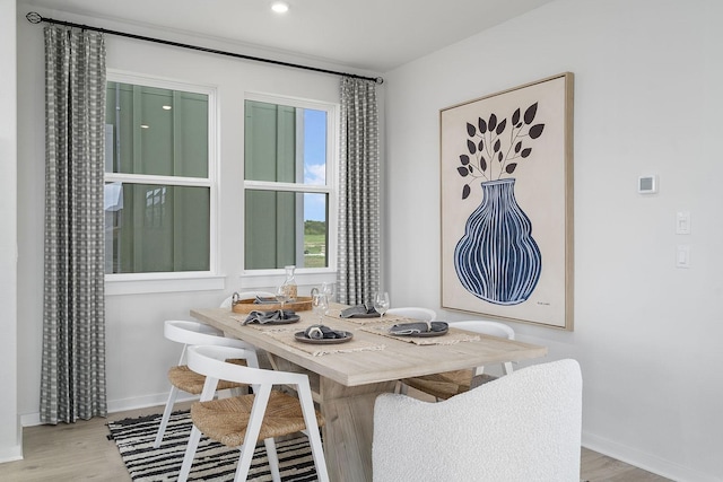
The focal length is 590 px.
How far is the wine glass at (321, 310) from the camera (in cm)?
271.3
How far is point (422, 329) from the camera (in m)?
2.631
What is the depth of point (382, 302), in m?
2.988
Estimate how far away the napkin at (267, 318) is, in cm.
295.1
